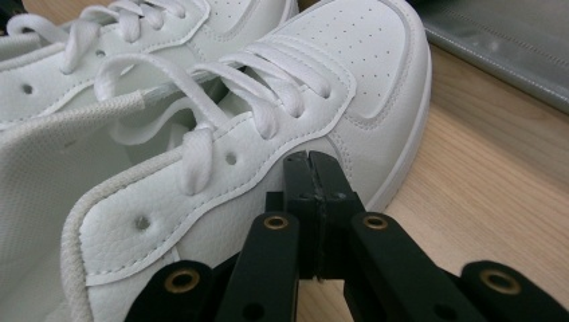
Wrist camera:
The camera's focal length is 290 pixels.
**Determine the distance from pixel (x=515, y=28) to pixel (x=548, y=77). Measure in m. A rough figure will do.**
About 0.04 metres.

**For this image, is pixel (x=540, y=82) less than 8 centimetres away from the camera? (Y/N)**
N.

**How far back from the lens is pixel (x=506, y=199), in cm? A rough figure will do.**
About 15 centimetres.

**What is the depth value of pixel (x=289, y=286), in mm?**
About 53 millimetres.

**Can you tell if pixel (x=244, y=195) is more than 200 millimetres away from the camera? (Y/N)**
N.

